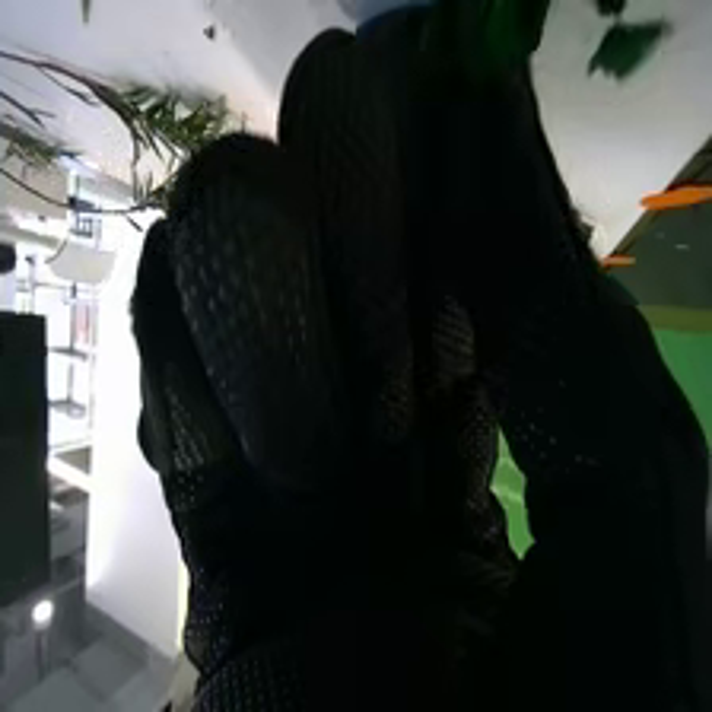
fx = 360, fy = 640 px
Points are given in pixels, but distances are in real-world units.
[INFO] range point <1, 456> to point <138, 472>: 2.68 metres
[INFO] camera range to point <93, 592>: 3.28 metres
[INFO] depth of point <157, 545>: 3.07 metres
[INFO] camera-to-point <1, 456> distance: 0.75 metres
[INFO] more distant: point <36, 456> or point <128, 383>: point <128, 383>
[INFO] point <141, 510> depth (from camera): 3.11 metres
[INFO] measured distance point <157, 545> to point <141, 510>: 0.23 metres
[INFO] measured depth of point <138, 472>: 3.11 metres
